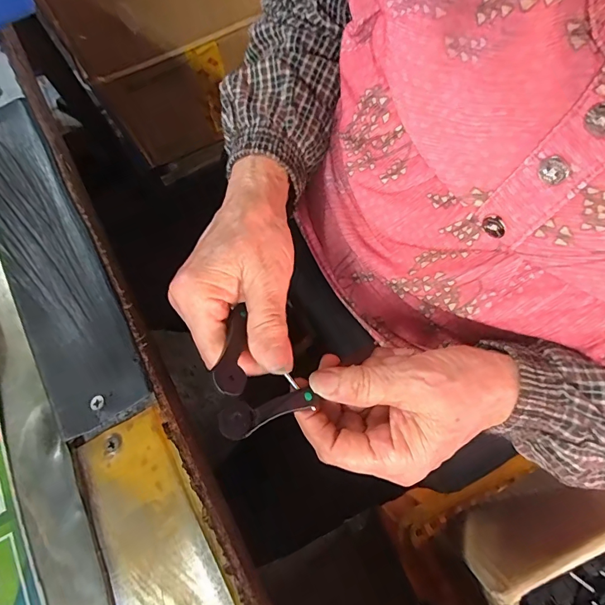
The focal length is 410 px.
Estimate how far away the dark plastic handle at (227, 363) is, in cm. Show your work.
Opposite edges: (236, 305), (237, 396)
Real span ≈ 4.7 cm
Span in the image = √((237 - 236)² + (396 - 305)²) = 91 px
Depth = focal length · real span / span in the image = 410 · 4.7 / 91 = 21.2 cm
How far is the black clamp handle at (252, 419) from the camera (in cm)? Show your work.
Opposite edges: (219, 428), (311, 390)
Real span ≈ 5.3 cm
Span in the image = √((311 - 219)² + (428 - 390)²) = 100 px
Depth = focal length · real span / span in the image = 410 · 5.3 / 100 = 21.7 cm
